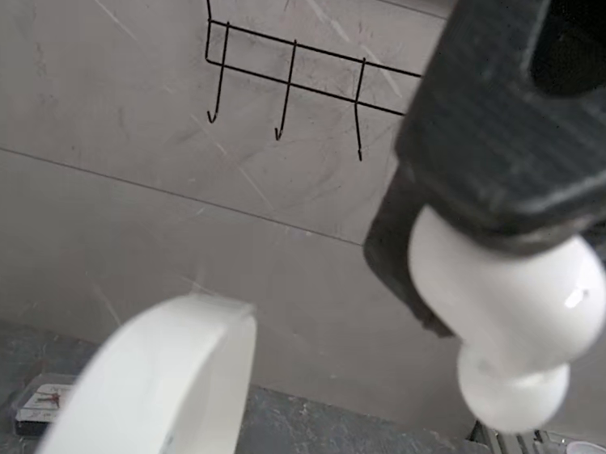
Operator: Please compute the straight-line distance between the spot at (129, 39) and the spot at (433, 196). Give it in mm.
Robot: 642
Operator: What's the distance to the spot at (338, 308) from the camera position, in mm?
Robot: 684
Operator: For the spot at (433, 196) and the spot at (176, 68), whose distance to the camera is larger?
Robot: spot at (176, 68)
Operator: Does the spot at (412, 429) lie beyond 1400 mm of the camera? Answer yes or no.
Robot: No.
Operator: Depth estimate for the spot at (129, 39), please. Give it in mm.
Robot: 632
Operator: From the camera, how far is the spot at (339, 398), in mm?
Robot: 716
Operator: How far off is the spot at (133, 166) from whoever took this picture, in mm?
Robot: 671
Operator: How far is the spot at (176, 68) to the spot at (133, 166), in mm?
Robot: 121
